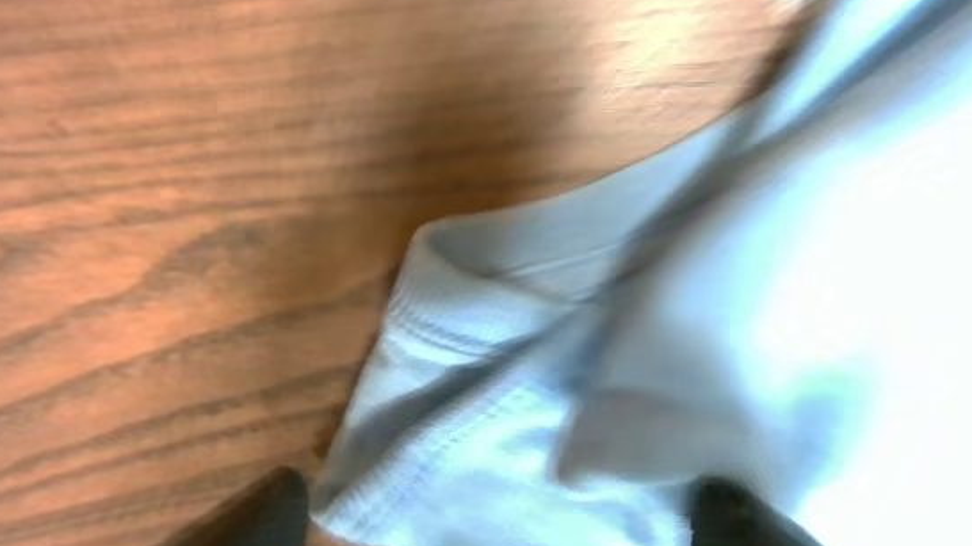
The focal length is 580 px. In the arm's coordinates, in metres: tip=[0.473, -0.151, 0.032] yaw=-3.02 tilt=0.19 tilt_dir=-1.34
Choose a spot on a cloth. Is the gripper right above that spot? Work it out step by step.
Cloth: pixel (769, 317)
Going straight down, the gripper lands at: (503, 409)
Error right in the picture ≈ 0.056 m
Error up in the picture ≈ 0.021 m
Picture right, in the arm's axes = (cos(yaw), sin(yaw)) = (cos(-3.02), sin(-3.02)) = (-0.993, -0.121)
Picture up, in the arm's axes = (-sin(yaw), cos(yaw)) = (0.121, -0.993)
Move = error right * picture right + error up * picture up = 0.056 * (-0.993, -0.121) + 0.021 * (0.121, -0.993) = (-0.053, -0.028) m
New position = tip + move = (0.473, -0.151) + (-0.053, -0.028) = (0.420, -0.179) m
Distance to move = sqrt((-0.053)^2 + (-0.028)^2) = 0.060 m
Lined up (within 0.02 m)? 0.060 >= 0.02, so no
